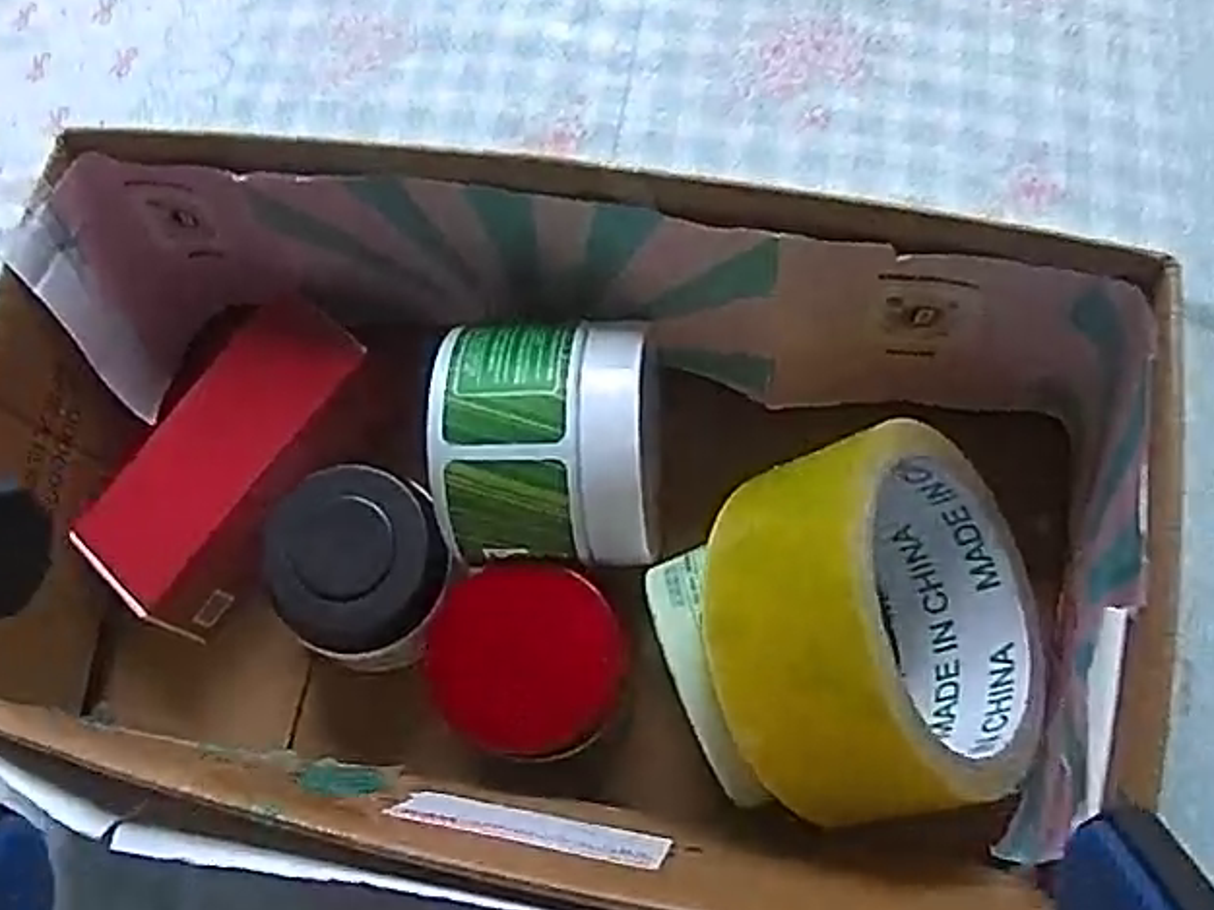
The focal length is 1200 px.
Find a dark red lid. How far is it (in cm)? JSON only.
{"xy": [528, 654], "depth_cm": 31.1}
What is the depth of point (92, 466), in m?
0.360
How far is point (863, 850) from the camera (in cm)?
29.4
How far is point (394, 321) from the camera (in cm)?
38.3
